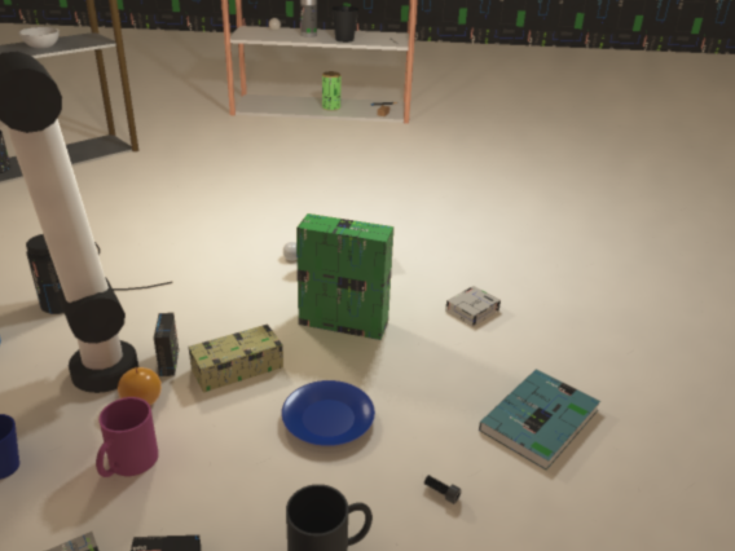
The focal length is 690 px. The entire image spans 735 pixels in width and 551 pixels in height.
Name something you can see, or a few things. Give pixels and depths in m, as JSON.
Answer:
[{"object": "box", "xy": [472, 305], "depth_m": 1.378}, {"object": "mug", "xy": [317, 518], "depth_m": 0.911}]

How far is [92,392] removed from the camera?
116.3 centimetres

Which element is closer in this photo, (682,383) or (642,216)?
(682,383)

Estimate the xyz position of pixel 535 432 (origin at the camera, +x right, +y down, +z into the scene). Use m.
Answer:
(0.265, 0.249, 1.096)

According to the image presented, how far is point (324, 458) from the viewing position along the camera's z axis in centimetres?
106.2

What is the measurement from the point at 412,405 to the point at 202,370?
0.357 meters

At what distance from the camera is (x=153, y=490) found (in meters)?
0.999

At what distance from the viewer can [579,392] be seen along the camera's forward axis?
1180 mm

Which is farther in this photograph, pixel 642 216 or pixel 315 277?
pixel 642 216

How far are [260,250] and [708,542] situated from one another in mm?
1049

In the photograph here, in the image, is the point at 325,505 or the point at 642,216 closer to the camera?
the point at 325,505

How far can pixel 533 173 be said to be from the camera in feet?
6.624

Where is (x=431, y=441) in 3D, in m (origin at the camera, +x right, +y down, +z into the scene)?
(0.102, 0.265, 1.100)

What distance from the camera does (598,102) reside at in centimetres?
261.3

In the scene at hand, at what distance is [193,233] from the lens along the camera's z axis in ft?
5.410

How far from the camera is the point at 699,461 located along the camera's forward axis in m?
1.085

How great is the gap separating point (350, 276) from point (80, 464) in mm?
538

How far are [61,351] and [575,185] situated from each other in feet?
4.601
